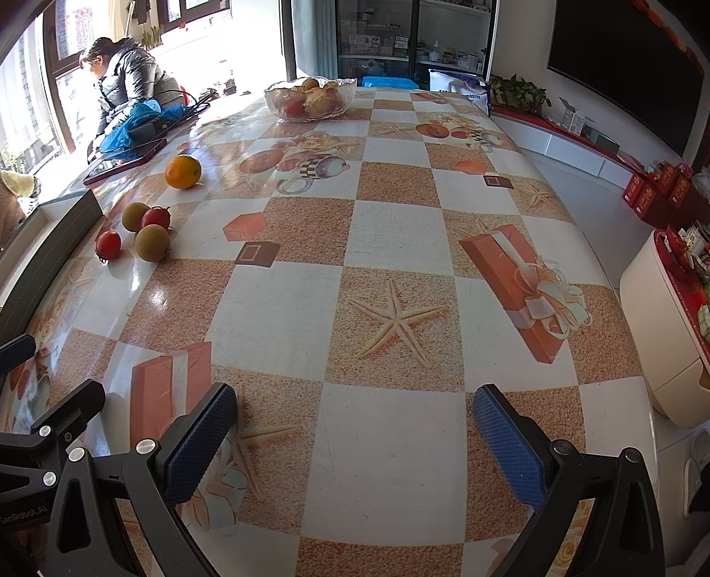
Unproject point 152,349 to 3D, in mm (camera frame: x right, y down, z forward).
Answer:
(-107, 31, 121)

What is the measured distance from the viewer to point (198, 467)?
67 millimetres

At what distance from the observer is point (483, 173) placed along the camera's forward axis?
0.748 ft

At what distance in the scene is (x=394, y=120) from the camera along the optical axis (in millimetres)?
320

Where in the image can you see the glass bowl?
[310,98]

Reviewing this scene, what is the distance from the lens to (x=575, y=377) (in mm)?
108

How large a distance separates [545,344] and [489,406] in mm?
59

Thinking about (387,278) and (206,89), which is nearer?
(387,278)

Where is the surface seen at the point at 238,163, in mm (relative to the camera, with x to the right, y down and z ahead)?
(-114, -125, 246)

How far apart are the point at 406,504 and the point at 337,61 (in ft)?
5.912

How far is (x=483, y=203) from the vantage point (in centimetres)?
19.8

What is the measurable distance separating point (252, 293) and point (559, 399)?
16.5 centimetres

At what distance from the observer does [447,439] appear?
98 millimetres

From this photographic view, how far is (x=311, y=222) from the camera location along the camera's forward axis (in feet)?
0.590

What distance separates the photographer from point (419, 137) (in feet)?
0.931

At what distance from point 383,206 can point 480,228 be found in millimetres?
69

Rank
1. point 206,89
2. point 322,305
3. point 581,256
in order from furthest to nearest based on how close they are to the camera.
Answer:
point 206,89
point 581,256
point 322,305

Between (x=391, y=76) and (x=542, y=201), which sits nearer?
(x=542, y=201)
